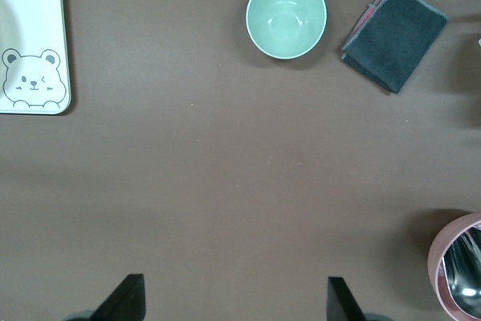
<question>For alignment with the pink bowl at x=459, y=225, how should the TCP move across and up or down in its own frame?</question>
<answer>To line the gripper up with the pink bowl at x=459, y=225 in its own frame, it should move 12.8 inches right and 2.4 inches down.</answer>
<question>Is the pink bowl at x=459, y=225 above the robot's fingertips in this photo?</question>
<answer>Yes.</answer>
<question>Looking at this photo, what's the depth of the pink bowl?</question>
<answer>The estimated depth of the pink bowl from the camera is 18.7 inches.</answer>
